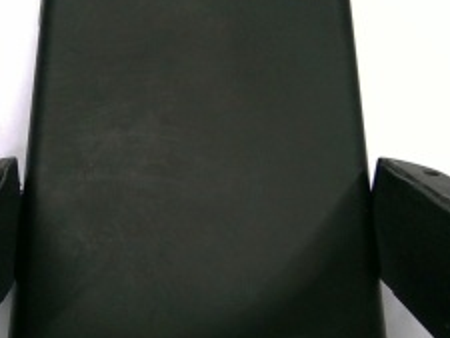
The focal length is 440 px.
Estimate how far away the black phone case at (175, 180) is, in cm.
9.1
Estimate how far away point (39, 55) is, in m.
0.096
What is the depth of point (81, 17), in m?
0.096
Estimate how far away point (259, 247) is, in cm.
8.6
